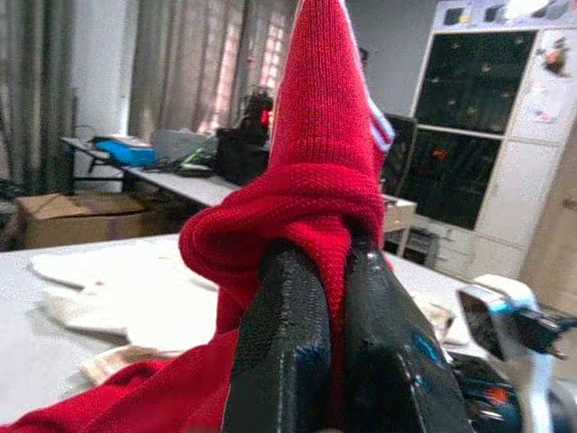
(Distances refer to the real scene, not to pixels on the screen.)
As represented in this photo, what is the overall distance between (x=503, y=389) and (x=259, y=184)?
0.697 ft

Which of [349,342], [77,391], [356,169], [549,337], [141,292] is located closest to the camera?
[349,342]

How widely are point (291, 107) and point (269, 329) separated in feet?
0.186

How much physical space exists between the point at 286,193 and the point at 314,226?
0.035 ft

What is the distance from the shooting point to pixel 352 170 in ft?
0.279

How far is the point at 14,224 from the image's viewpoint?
1.218 m

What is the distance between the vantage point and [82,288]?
1.739ft

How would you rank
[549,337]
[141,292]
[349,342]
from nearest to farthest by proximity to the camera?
[349,342]
[549,337]
[141,292]

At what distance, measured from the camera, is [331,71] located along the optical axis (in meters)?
0.093

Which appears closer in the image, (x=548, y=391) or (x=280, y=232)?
(x=280, y=232)

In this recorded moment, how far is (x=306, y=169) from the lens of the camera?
81 millimetres

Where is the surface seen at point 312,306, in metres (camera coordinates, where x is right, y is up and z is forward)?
(0.004, -0.015, 0.062)

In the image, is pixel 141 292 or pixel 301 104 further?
pixel 141 292

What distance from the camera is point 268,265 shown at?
0.248 ft

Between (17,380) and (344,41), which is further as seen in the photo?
(17,380)

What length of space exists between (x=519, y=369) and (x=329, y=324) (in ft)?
0.662

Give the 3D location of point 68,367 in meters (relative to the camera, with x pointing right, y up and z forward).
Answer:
(-0.236, -0.159, 0.384)

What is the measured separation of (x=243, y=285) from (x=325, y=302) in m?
0.039

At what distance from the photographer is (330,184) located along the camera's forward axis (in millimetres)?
79

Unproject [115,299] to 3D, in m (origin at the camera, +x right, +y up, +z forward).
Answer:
(-0.228, -0.106, 0.472)

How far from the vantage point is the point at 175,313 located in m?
0.444

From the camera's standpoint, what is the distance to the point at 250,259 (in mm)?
93
